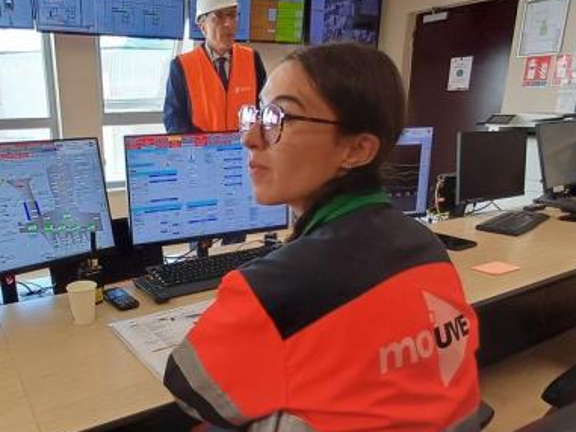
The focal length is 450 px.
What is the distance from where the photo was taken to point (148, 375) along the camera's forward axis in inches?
36.6

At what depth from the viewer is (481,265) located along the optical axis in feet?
6.01

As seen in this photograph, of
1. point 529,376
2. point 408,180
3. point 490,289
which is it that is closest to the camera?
point 490,289

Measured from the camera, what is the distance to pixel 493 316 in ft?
7.68

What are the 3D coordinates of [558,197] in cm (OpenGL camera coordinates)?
(155, 12, -299)

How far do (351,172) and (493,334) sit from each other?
190 centimetres

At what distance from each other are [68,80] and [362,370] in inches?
143

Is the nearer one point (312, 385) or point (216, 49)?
point (312, 385)

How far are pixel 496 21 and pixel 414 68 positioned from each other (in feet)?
2.97

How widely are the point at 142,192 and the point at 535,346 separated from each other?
2317 mm

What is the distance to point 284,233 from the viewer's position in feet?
6.38

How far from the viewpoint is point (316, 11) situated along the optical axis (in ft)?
15.3

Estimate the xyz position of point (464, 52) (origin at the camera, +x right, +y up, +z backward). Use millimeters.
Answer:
(1720, 1668, -4867)

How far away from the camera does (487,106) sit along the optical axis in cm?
479

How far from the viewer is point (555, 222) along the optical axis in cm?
255

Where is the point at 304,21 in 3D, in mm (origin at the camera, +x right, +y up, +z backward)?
(133, 1971, -4556)

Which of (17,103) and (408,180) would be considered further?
(17,103)

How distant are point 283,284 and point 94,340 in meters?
0.65

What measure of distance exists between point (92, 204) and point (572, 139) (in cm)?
272

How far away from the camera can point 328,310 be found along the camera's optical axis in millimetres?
629

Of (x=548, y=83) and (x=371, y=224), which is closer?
(x=371, y=224)

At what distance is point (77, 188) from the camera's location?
1.21m

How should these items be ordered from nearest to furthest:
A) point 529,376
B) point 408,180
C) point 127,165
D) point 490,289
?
point 127,165
point 490,289
point 408,180
point 529,376
